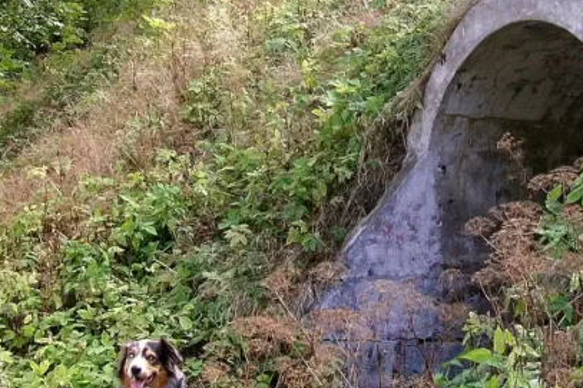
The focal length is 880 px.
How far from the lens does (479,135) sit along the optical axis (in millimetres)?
8026

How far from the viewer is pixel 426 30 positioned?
8.36m

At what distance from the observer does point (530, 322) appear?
462cm

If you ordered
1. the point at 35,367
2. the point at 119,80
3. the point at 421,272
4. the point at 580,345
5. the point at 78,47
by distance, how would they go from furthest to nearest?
1. the point at 78,47
2. the point at 119,80
3. the point at 421,272
4. the point at 35,367
5. the point at 580,345

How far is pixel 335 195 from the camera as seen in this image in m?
8.20

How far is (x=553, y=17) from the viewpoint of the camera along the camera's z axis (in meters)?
6.66

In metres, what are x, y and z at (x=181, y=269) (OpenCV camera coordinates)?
(-1.03, 0.71, 8.33)

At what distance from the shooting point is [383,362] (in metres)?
7.51

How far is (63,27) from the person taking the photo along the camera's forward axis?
429 inches

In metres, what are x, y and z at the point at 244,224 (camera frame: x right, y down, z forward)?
(-0.45, 0.29, 8.43)

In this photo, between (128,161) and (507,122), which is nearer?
(507,122)

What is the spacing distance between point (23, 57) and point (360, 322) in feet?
36.0

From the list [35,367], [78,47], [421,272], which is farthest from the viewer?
[78,47]

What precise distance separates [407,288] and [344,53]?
5.16m

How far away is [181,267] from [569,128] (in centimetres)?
393

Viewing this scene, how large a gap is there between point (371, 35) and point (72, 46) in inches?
347

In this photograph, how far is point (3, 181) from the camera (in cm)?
1087

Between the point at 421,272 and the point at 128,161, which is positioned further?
the point at 128,161

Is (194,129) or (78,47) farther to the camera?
(78,47)

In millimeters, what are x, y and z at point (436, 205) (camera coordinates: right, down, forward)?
(1325, 105, 7984)

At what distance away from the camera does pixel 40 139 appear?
12731 millimetres

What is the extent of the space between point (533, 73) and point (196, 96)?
454 cm

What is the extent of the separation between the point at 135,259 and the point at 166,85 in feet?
11.2
